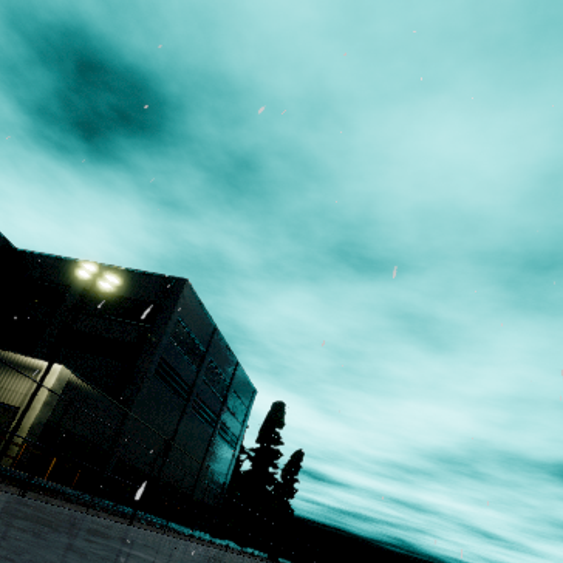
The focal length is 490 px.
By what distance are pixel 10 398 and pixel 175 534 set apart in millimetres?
11600

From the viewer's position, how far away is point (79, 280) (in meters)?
37.5

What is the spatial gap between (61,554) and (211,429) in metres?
43.5

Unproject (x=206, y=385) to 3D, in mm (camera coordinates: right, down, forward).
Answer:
(-6597, 9031, 43201)

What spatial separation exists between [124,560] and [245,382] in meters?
48.5

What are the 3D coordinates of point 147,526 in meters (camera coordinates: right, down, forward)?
(-4.47, 8.11, 16.63)

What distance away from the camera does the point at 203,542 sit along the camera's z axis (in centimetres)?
2175

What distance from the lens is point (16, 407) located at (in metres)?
24.1

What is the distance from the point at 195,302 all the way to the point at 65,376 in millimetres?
14408

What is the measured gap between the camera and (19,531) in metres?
4.60

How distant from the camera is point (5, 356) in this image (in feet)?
84.3

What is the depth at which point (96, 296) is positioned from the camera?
36.9 meters

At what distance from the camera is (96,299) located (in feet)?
121

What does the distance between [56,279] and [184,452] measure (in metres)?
17.3

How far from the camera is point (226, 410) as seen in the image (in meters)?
49.0

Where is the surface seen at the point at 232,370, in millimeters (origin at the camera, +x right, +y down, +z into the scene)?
(-4873, 8683, 48820)

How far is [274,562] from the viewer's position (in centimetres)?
3585

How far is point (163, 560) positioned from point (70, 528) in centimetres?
132
